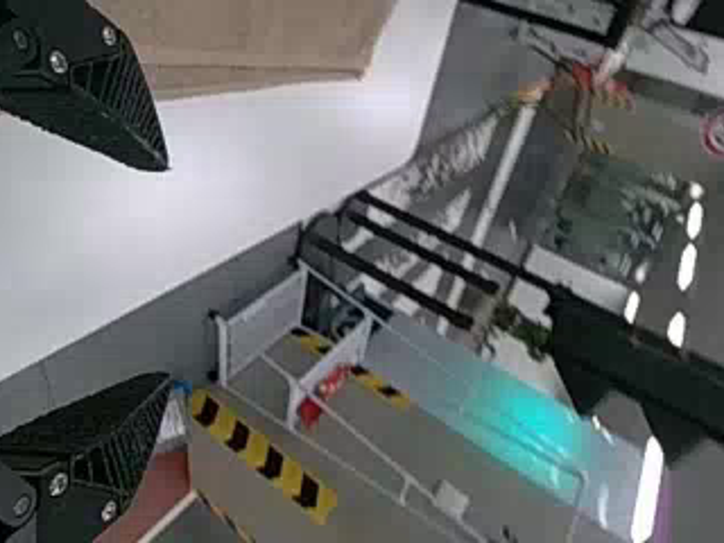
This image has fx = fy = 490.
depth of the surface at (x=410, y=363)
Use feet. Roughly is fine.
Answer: Its depth is about 8 feet.
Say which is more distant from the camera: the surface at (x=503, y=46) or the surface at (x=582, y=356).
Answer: The surface at (x=503, y=46), I'd say.
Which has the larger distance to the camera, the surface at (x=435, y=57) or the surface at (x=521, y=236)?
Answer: The surface at (x=521, y=236) is the farther one.
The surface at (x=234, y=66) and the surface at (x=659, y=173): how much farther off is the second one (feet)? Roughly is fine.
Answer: My estimate is 15 feet.
